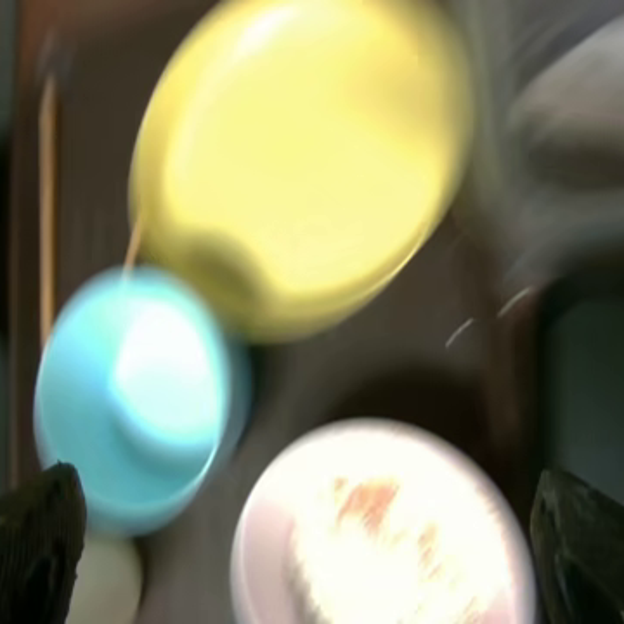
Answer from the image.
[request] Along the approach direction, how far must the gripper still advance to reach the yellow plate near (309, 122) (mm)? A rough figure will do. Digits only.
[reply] 245
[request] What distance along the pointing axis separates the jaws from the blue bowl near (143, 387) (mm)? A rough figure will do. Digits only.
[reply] 206
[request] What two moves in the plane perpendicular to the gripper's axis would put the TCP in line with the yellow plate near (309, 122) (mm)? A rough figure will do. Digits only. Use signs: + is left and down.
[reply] -2, -37
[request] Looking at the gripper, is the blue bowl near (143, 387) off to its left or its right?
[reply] left
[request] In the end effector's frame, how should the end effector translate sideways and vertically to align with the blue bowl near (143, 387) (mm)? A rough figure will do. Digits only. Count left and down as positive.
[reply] 94, 106
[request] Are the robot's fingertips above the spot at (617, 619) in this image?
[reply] yes
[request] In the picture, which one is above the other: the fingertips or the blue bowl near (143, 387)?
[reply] the blue bowl near (143, 387)
